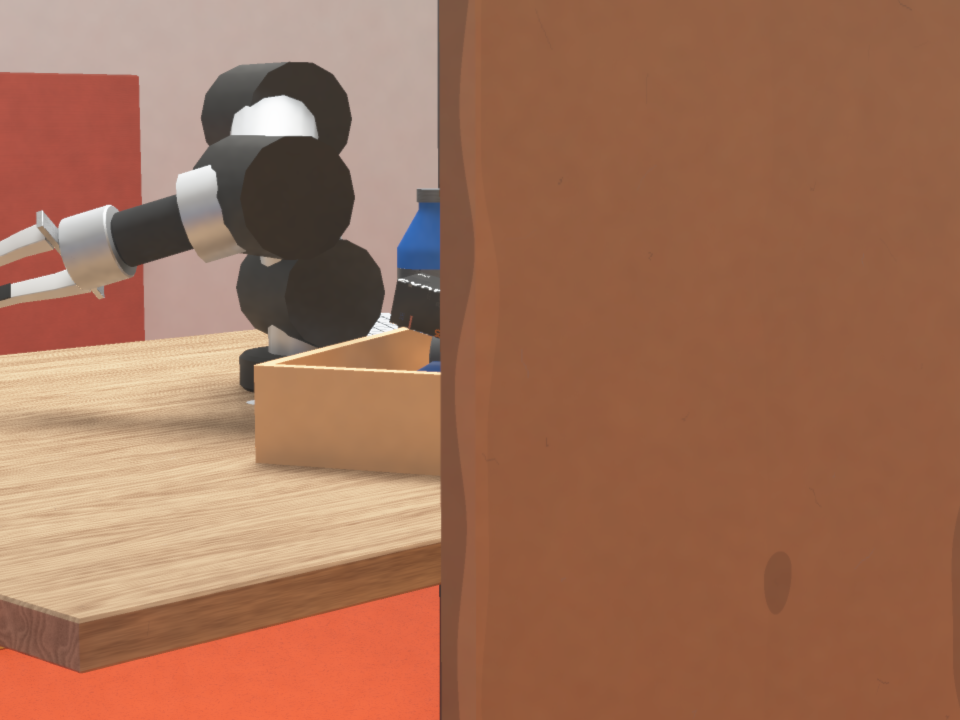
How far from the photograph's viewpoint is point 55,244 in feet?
5.417

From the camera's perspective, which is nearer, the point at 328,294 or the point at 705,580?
the point at 705,580

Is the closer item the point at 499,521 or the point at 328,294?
the point at 499,521

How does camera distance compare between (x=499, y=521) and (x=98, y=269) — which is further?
(x=98, y=269)

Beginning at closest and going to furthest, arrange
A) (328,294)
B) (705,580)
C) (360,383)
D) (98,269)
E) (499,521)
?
(499,521) < (705,580) < (360,383) < (98,269) < (328,294)

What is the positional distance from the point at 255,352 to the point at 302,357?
0.370 metres

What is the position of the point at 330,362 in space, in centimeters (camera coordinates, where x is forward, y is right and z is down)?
(154.9, -12.1, 0.2)

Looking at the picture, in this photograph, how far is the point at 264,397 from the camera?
4.753 feet

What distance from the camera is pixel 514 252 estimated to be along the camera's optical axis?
2.561 feet

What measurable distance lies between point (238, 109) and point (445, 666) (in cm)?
106.0

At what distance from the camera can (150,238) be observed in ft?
5.395

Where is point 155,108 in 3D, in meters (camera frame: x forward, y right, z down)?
(4.953, -0.840, -0.651)

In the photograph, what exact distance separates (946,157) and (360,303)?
0.887 m

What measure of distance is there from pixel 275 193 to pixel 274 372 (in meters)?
0.209

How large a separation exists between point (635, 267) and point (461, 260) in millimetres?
102

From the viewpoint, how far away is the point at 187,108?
16.456 feet

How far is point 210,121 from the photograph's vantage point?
1.829 m

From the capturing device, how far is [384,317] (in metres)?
2.378

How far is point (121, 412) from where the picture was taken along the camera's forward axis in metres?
1.712

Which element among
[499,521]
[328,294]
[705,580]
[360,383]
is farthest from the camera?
[328,294]

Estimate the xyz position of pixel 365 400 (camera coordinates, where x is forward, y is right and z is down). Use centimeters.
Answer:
(141.9, -8.5, 3.0)

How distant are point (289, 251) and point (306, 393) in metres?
0.205

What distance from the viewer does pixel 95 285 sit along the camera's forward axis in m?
1.669
